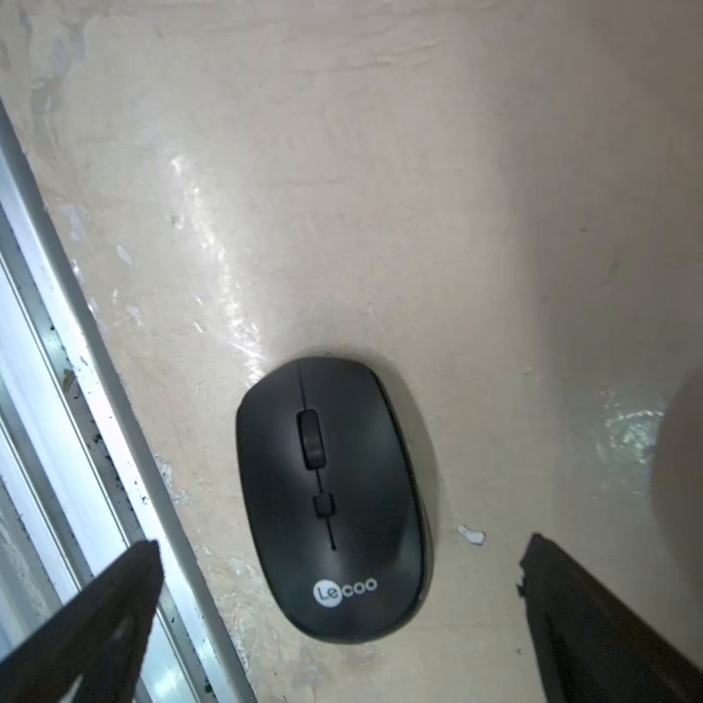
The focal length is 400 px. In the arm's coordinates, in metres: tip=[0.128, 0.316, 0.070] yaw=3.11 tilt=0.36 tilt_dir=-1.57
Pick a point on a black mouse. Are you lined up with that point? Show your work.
Black mouse: pixel (330, 491)
Going straight down, the gripper lands at: (344, 508)
Error right in the picture ≈ -0.004 m
Error up in the picture ≈ 0.004 m
Picture right, in the arm's axes = (cos(yaw), sin(yaw)) = (cos(3.11), sin(3.11)) = (-1.000, 0.032)
Picture up, in the arm's axes = (-sin(yaw), cos(yaw)) = (-0.032, -1.000)
Move = error right · picture right + error up · picture up = -0.004 · (-1.000, 0.032) + 0.004 · (-0.032, -1.000) = (0.004, -0.004) m
Target = tip + move = (0.128, 0.316) + (0.004, -0.004) = (0.132, 0.312) m
Length of the move = √(0.004² + (-0.004)²) = 0.006 m
Lined up (within 0.02 m)? 0.006 < 0.02, so yes
